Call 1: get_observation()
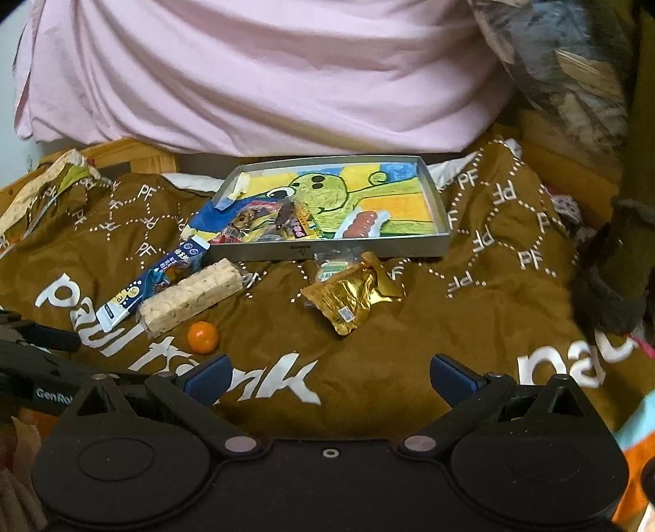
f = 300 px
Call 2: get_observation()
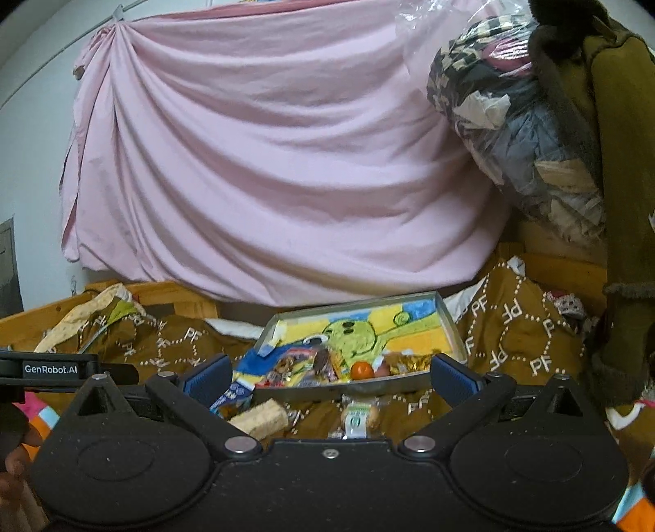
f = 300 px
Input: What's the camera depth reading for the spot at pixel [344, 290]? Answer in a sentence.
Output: Its depth is about 638 millimeters.
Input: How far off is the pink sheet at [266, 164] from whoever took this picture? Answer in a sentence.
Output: I'd say 624 millimeters.
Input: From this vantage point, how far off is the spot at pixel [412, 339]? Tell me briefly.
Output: Roughly 526 millimeters from the viewpoint.
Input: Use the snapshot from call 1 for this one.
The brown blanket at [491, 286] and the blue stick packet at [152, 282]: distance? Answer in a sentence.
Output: The distance is about 388 millimeters.
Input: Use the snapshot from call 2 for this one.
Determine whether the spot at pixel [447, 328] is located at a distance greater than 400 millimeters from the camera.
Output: yep
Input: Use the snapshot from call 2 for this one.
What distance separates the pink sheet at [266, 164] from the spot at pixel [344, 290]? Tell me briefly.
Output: approx 322 millimeters
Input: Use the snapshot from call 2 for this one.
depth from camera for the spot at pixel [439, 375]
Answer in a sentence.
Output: It's 116 millimeters away.
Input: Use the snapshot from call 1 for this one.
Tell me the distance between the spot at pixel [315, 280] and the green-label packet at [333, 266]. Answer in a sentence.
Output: It's about 32 millimeters.
